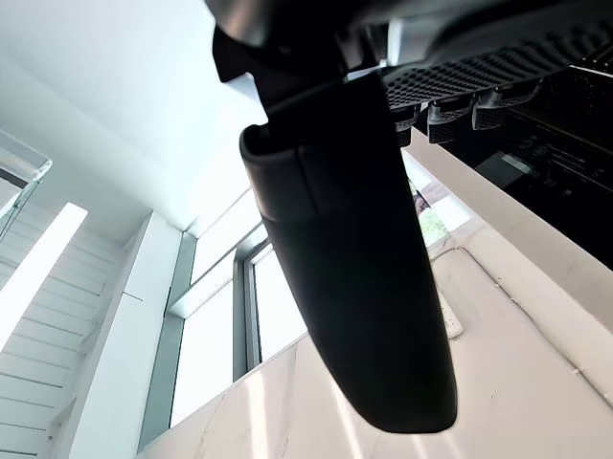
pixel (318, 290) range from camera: 2.0 inches
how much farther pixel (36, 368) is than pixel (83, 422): 11.2 inches
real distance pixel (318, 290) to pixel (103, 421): 75.3 inches
